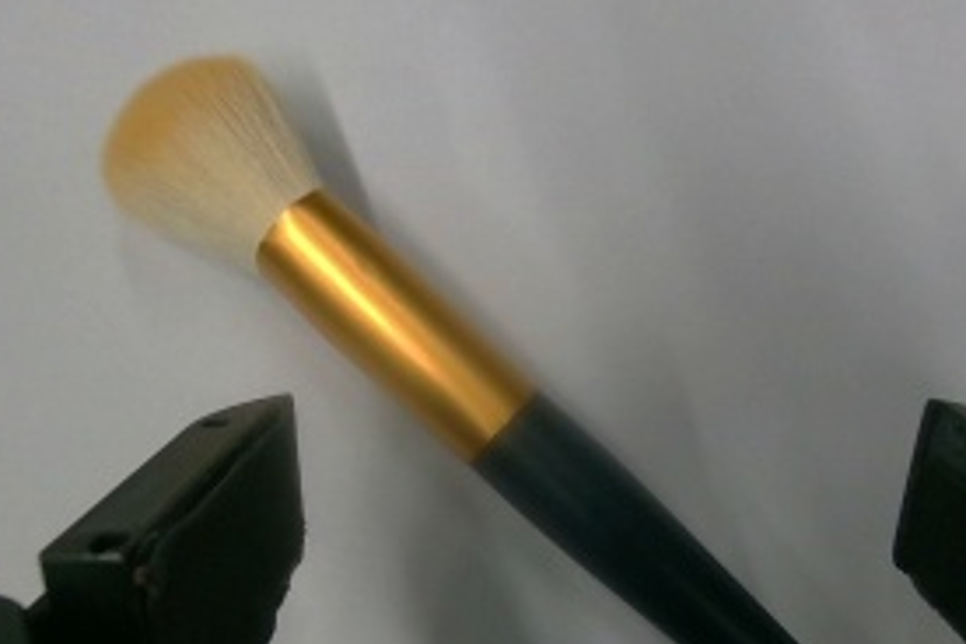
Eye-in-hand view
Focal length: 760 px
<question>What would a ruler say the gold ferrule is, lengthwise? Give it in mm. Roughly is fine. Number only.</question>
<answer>46</answer>
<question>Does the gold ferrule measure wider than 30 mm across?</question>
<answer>no</answer>
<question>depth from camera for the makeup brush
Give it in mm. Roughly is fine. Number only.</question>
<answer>120</answer>
